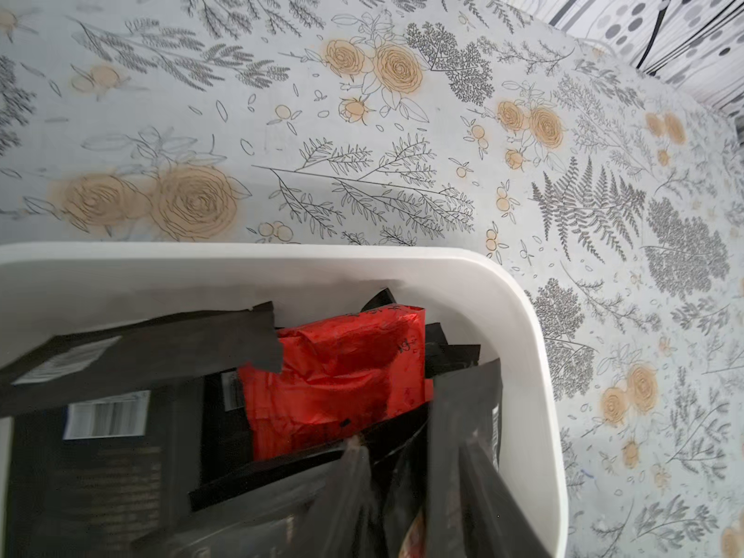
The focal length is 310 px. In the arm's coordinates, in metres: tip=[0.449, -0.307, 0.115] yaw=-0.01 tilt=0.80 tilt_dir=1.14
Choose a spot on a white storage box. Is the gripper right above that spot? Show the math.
White storage box: pixel (36, 291)
Going straight down, the gripper lands at: (371, 433)
Error right in the image ≈ -0.118 m
Error up in the image ≈ 0.050 m
Image right, in the arm's axes = (cos(yaw), sin(yaw)) = (cos(-0.01), sin(-0.01)) = (1.000, -0.010)
Image up, in the arm's axes = (-sin(yaw), cos(yaw)) = (0.010, 1.000)
Move = error right × image right + error up × image up = -0.118 × (1.000, -0.010) + 0.050 × (0.010, 1.000) = (-0.117, 0.051) m
Goal = tip + move = (0.449, -0.307) + (-0.117, 0.051) = (0.332, -0.256) m
Length of the move = √((-0.117)² + 0.051²) = 0.128 m
Lined up (within 0.02 m)? 0.128 ≥ 0.02, so no
